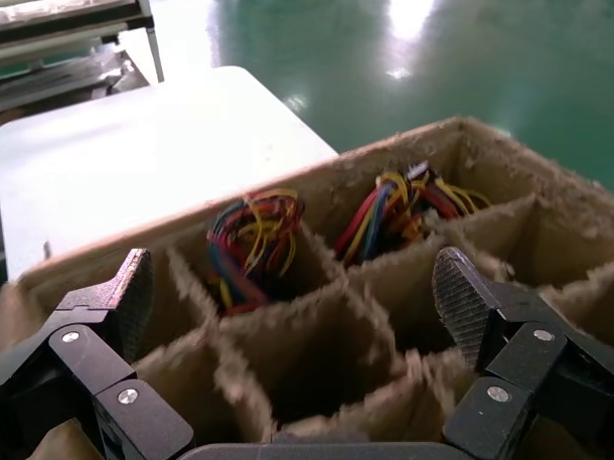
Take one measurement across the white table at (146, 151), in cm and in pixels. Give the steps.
Real size ≈ 58.5 cm
Edge pixels: (0, 205), (281, 102)
Apparent size = √((281 - 0)² + (205 - 102)²) = 299 px
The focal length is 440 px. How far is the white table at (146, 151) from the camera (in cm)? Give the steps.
Depth = focal length × real size / apparent size = 440 × 58.5 / 299 = 86.1 cm
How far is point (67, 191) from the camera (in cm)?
77.3
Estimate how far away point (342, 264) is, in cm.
32.3
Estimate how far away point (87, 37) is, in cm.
114.8
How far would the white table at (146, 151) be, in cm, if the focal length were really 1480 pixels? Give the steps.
Depth = focal length × real size / apparent size = 1480 × 58.5 / 299 = 289.6 cm
